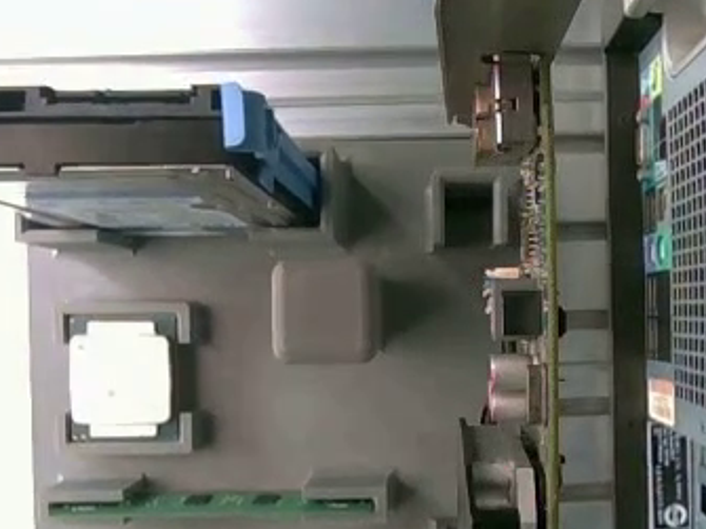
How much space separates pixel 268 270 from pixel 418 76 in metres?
0.110

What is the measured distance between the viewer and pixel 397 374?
37.1 centimetres

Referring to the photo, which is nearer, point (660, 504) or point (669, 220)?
point (669, 220)

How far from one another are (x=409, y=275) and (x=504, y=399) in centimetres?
21.8

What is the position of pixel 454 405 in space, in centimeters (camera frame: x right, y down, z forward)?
(4.5, 6.3, 36.7)

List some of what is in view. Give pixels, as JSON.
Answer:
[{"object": "gpu", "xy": [538, 355]}]

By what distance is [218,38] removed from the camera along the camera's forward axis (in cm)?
39.5

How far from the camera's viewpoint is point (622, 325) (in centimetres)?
35.0

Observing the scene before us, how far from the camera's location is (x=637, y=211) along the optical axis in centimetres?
35.0

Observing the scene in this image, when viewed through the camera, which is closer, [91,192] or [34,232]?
[91,192]

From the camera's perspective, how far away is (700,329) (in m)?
0.275

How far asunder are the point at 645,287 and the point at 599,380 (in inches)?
1.91

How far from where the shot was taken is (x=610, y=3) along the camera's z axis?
353 mm

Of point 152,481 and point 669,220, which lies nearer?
point 669,220

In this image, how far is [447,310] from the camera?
371 mm

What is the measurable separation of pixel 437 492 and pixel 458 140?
0.521 feet

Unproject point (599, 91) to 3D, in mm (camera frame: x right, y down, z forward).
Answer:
(112, -79, 374)

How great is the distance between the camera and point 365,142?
1.249ft
